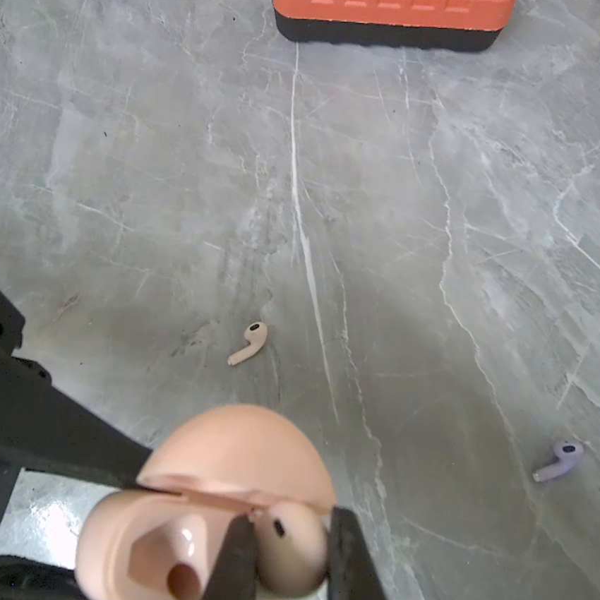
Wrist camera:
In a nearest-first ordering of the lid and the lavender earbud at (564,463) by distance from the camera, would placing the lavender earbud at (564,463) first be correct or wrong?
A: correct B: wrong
B: wrong
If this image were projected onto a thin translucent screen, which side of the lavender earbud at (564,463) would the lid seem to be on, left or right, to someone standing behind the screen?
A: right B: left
A: right
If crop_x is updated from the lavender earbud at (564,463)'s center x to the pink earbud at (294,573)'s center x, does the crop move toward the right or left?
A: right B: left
B: left
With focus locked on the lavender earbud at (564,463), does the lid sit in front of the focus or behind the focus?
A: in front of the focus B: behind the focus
A: in front of the focus
